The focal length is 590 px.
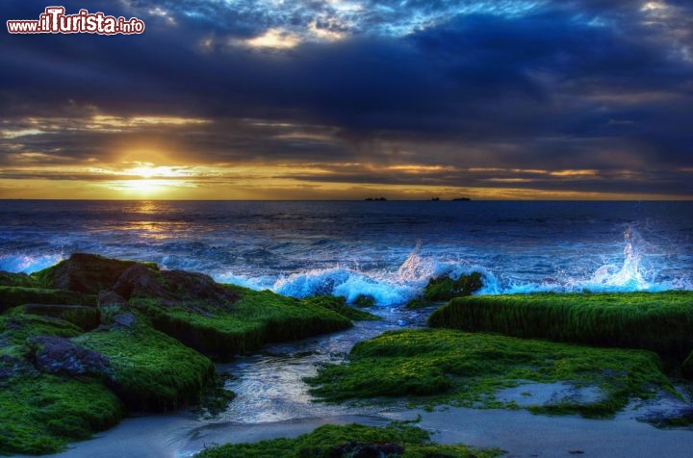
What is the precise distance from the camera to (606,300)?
9.09 metres

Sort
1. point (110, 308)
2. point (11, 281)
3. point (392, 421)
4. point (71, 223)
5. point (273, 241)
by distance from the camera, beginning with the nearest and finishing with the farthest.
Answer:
point (392, 421) → point (110, 308) → point (11, 281) → point (273, 241) → point (71, 223)

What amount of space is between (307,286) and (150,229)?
41625 millimetres

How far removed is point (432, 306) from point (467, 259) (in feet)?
47.0

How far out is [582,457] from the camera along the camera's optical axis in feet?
14.9

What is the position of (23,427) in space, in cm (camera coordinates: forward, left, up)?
(487, 266, -164)

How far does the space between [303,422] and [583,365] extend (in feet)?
11.4

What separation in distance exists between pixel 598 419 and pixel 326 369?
3.38 meters

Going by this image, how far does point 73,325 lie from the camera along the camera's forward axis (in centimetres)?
779

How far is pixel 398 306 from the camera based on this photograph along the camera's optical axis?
14125mm

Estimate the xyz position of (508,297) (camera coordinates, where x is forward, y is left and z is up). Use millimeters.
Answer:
(9758, -2681, -1138)

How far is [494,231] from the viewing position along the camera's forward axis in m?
53.3

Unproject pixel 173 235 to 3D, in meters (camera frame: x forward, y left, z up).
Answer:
(46.56, 13.63, -0.49)

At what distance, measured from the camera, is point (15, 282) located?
9.91m

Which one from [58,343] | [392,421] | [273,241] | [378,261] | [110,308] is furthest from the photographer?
[273,241]

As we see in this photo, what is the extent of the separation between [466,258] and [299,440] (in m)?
24.2

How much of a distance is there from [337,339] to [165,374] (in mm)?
4063

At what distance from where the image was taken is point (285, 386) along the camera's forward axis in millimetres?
7039

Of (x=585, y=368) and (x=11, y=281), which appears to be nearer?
(x=585, y=368)

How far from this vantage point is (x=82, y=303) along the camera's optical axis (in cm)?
887

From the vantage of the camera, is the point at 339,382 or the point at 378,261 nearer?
the point at 339,382

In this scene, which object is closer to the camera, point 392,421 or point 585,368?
point 392,421

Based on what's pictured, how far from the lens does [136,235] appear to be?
45812 mm
